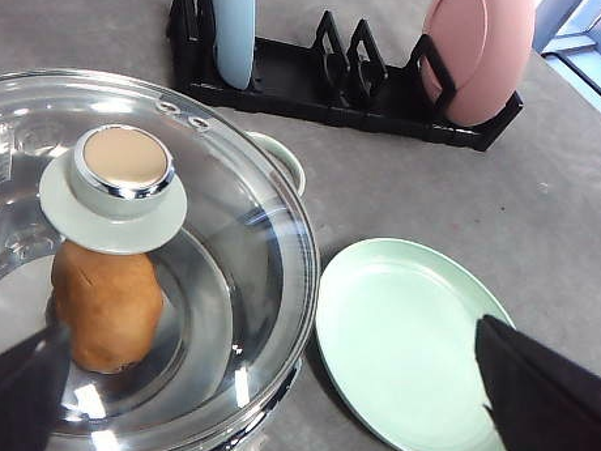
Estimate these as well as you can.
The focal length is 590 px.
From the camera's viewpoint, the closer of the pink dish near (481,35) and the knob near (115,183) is the knob.
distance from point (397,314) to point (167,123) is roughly 27.9 centimetres
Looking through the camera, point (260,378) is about 31.2 centimetres away.
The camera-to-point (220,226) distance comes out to 42.5 centimetres.
